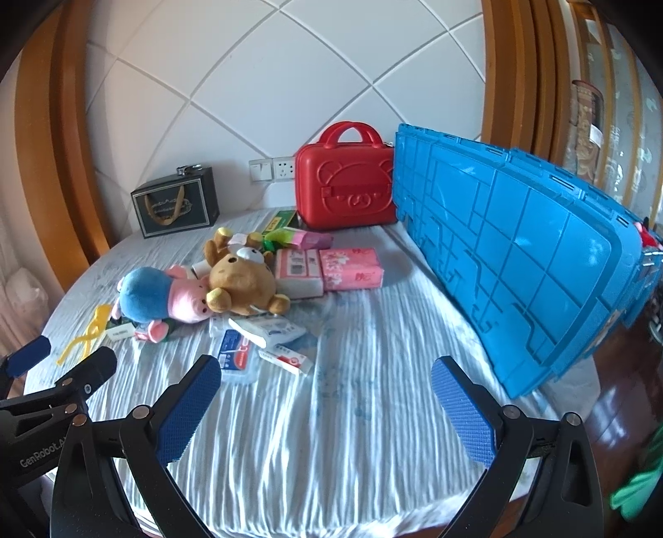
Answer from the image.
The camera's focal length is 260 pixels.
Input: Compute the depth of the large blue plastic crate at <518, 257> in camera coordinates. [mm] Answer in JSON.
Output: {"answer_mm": 226}
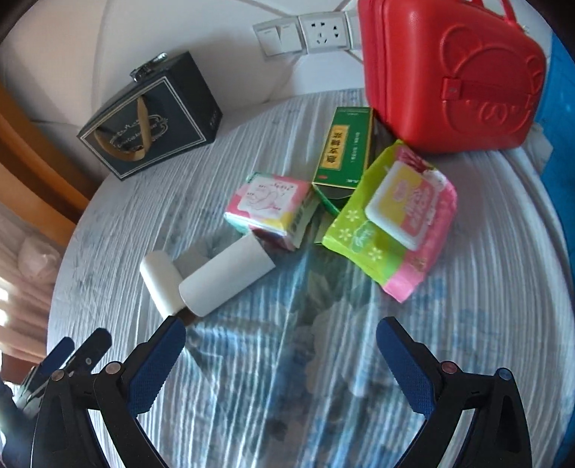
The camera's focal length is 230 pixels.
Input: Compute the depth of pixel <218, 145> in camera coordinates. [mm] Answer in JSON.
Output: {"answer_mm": 400}
